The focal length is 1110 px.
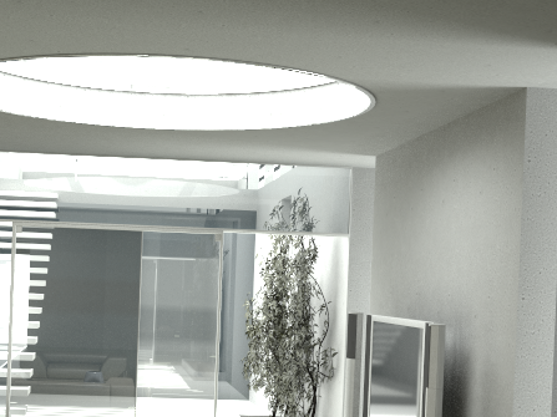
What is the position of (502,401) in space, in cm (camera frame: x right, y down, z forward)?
(117, 101, 583)

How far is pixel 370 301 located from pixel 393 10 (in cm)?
473

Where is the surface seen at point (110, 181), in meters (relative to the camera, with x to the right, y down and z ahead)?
(-1.43, -0.23, 9.39)

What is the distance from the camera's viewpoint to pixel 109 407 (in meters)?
9.22

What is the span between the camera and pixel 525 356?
5706 mm

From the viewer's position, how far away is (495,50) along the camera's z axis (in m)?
4.96

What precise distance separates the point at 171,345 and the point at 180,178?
143 centimetres

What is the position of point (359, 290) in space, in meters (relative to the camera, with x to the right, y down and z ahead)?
(0.70, 0.72, 9.66)

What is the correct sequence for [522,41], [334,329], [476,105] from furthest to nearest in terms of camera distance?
[334,329] > [476,105] > [522,41]

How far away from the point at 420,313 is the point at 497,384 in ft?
5.01

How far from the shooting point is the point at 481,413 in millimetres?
6129

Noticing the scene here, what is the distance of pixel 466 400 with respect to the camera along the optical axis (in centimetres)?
639

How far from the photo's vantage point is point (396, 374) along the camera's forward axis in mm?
7046

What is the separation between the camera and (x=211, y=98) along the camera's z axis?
7610 millimetres

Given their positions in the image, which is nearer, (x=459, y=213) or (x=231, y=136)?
(x=459, y=213)

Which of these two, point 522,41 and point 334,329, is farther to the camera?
point 334,329

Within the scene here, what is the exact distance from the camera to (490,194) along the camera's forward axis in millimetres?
6225

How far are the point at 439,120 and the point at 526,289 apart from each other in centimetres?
158

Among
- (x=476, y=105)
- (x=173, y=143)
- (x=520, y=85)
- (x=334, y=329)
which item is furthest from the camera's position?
(x=334, y=329)

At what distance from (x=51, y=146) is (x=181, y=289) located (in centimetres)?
164

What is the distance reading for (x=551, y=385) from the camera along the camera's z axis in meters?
5.72

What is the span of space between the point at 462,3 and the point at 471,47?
763 millimetres

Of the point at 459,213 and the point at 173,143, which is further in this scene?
the point at 173,143
